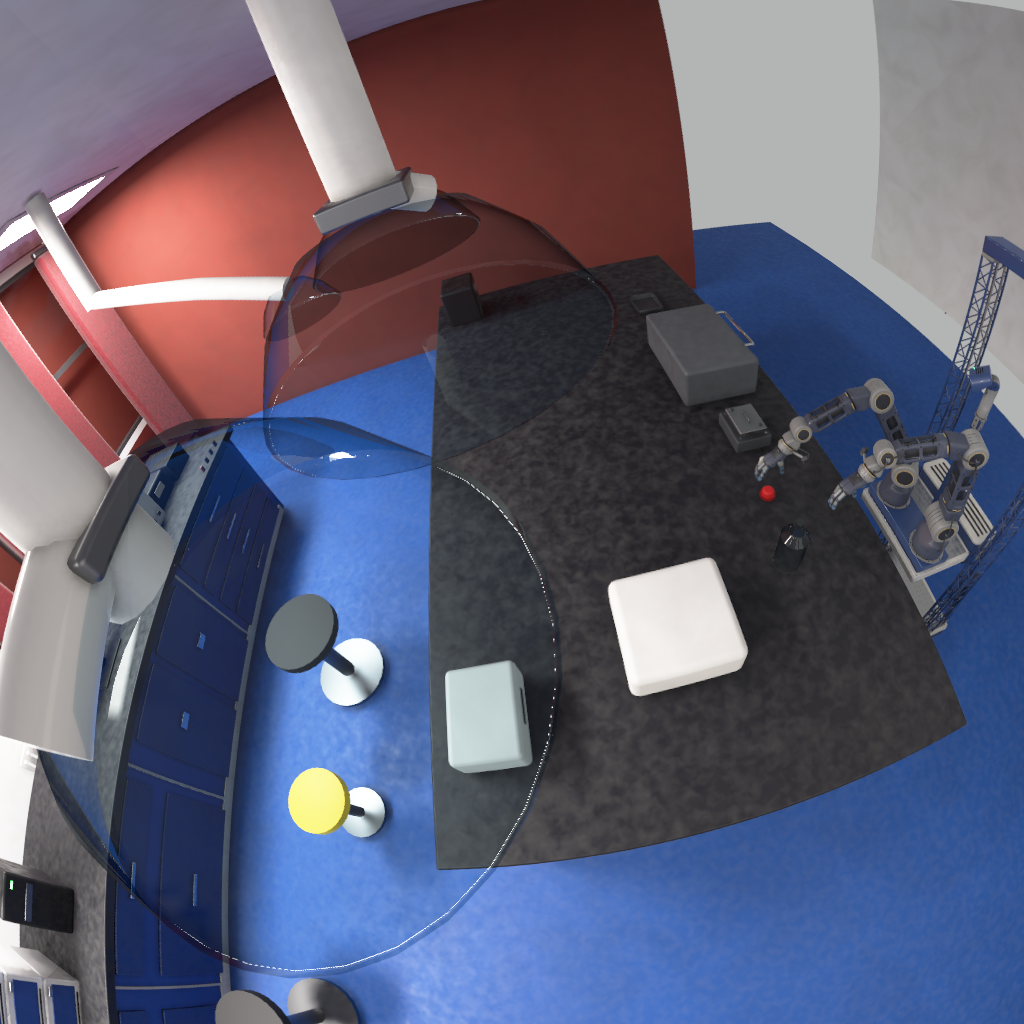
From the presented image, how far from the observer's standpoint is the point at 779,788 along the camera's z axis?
1107mm

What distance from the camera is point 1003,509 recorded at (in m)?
2.152

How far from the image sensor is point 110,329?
11.517 ft

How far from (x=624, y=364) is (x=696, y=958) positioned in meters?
2.937

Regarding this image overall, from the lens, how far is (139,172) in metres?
2.855

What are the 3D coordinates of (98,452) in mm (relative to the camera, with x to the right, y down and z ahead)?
(-3754, -540, 3308)

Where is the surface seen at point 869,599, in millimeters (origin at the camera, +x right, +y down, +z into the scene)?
(1240, 303, 1364)

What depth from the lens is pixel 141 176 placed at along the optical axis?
2.893m

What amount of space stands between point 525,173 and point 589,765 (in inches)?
173.27

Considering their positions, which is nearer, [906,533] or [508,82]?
[906,533]

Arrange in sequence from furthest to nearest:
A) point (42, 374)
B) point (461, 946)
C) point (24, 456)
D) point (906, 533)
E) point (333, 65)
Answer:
point (42, 374)
point (461, 946)
point (906, 533)
point (333, 65)
point (24, 456)

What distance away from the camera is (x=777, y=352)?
11.948 feet

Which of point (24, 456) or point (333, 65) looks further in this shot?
point (333, 65)

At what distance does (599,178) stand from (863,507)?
3.507 metres

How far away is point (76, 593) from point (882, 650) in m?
1.916

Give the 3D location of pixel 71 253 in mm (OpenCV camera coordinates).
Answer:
(-2795, -1640, 1887)

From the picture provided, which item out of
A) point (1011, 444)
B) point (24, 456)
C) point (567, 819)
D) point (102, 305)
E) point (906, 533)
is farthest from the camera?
point (1011, 444)

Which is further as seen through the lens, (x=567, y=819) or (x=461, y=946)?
(x=461, y=946)

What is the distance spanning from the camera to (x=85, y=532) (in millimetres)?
362

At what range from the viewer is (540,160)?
11.572ft

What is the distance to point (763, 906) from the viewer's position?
1.446m

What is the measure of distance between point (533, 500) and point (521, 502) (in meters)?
0.051

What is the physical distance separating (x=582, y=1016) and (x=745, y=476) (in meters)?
2.493
